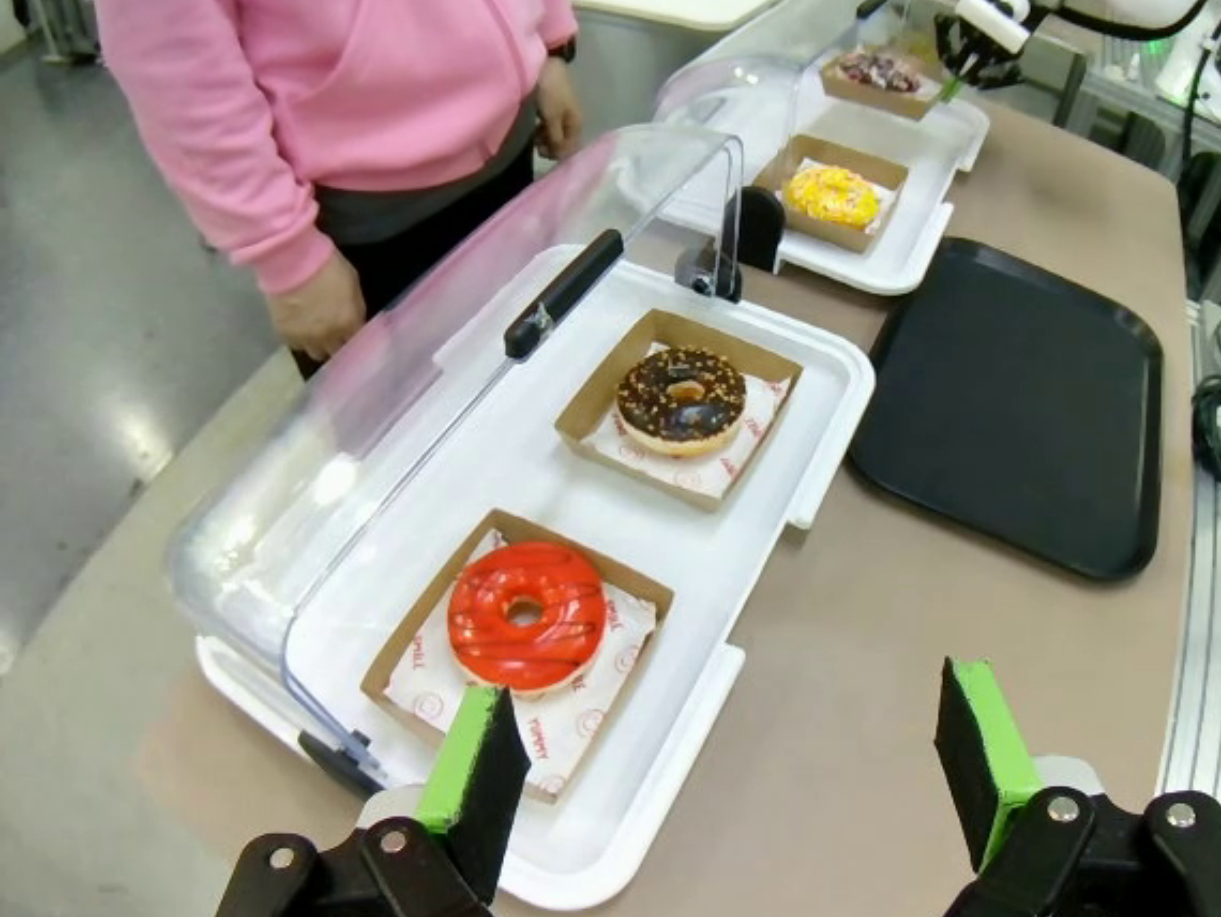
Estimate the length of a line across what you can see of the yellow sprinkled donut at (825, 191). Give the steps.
Physical size ~ 9.0 cm
Edge pixels: (787, 184), (878, 203)
Size in pixels = sqrt((878 - 787)**2 + (203 - 184)**2) = 93 px
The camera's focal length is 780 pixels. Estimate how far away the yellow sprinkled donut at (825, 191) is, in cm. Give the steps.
Distance from the camera = focal length * physical size / size in pixels = 780 * 9.0 / 93 = 75.5 cm
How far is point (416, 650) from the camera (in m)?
0.437
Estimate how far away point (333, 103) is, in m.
0.560
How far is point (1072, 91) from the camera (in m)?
1.438
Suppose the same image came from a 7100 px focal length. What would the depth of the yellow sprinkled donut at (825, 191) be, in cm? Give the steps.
Distance from the camera = focal length * physical size / size in pixels = 7100 * 9.0 / 93 = 687.1 cm
